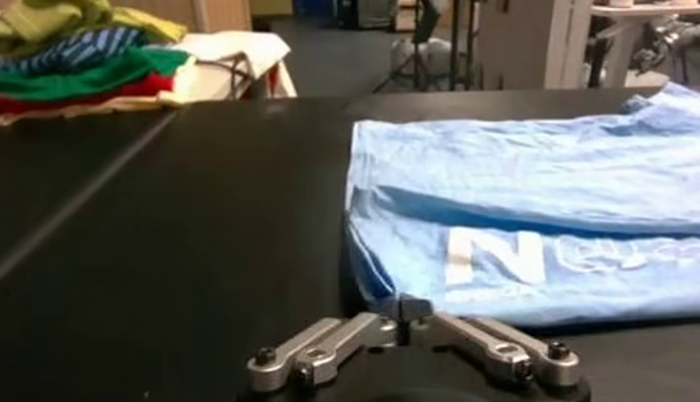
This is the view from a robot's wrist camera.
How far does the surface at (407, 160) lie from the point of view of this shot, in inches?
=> 15.8 in
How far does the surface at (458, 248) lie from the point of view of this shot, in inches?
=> 11.1 in
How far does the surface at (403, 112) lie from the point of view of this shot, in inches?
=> 20.8 in
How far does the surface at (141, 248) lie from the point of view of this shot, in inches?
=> 12.5 in
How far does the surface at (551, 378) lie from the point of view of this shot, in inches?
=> 5.8 in
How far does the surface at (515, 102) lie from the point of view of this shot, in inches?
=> 21.2 in
